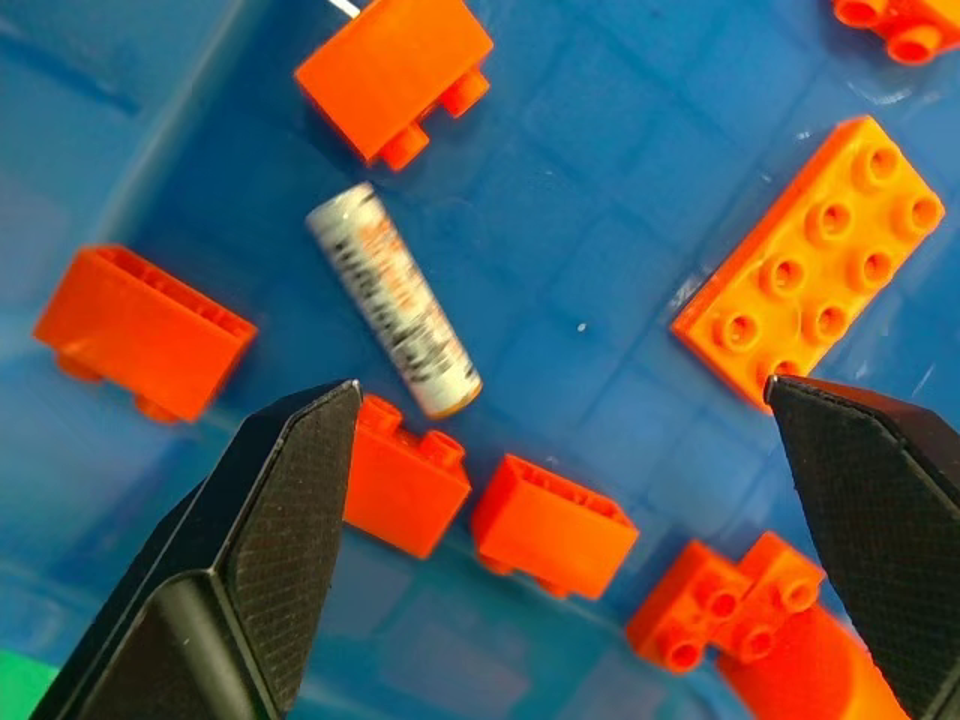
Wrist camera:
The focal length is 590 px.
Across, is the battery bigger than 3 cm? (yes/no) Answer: No
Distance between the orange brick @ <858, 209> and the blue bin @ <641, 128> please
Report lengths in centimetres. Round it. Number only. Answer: 6
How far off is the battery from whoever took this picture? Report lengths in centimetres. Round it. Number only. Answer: 12
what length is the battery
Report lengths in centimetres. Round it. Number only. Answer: 5
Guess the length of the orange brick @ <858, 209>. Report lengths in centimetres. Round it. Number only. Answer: 7
